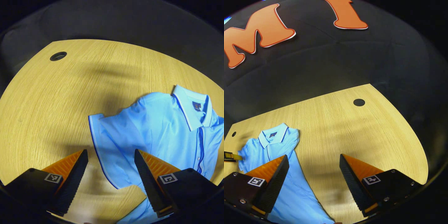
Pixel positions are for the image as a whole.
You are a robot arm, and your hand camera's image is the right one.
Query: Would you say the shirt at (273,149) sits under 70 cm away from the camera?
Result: Yes
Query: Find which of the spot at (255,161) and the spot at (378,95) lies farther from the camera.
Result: The spot at (378,95)
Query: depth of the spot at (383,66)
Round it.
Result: 47 cm
